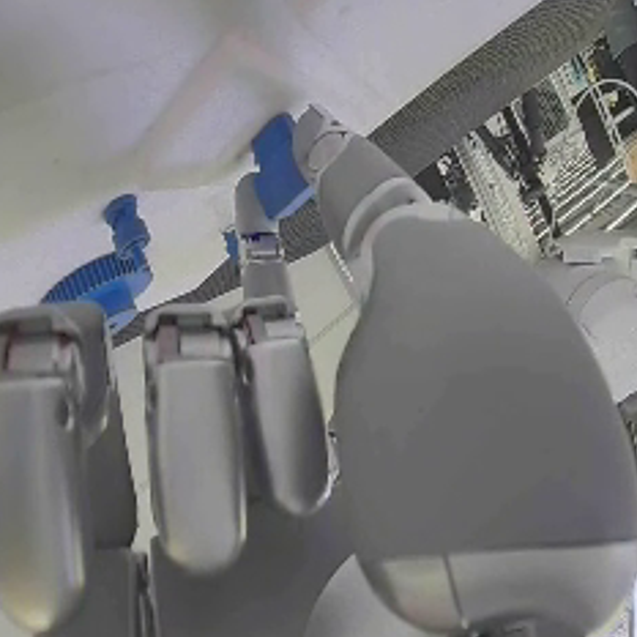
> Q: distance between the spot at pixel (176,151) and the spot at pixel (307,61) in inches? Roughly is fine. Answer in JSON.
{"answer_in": 2}
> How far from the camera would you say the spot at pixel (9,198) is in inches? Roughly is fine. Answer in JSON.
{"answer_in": 3}
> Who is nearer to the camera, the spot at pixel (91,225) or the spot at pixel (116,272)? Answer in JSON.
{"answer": "spot at pixel (91,225)"}
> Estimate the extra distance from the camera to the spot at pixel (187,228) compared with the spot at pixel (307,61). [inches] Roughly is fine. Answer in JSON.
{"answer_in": 3}
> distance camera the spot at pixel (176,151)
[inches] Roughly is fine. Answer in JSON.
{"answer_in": 5}
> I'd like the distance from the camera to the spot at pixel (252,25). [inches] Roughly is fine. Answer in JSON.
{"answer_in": 3}
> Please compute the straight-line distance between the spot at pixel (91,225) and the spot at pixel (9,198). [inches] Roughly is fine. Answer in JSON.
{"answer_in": 2}
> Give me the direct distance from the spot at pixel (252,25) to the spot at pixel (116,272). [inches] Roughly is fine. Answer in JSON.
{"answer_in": 5}
